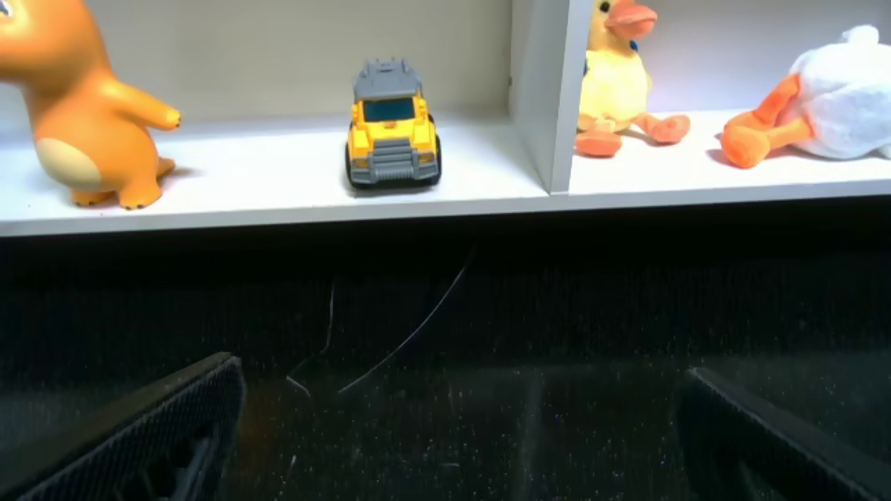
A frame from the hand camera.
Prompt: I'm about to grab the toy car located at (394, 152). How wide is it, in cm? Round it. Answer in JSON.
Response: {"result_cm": 5}

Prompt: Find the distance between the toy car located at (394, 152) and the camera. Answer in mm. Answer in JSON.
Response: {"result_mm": 274}

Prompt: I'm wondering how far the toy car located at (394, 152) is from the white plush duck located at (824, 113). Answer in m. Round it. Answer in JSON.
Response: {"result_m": 0.29}

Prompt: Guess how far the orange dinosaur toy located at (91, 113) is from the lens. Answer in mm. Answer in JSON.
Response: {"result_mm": 263}

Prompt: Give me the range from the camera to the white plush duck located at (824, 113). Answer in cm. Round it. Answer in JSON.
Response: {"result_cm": 30}

